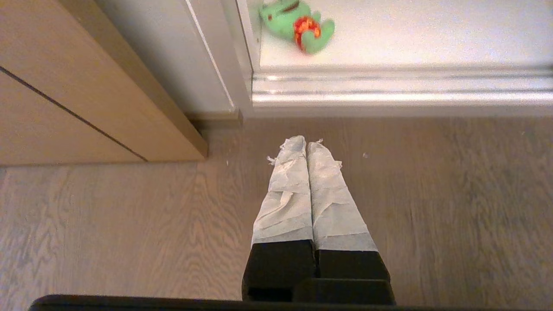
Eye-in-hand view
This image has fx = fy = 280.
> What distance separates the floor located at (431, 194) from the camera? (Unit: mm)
Close to 661 mm.
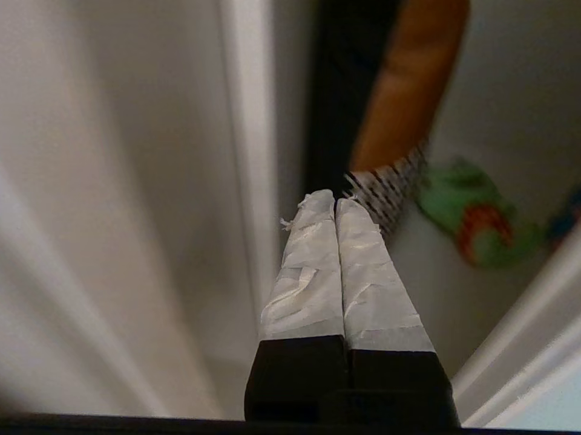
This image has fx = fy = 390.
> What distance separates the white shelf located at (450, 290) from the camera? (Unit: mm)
Close to 507 mm.
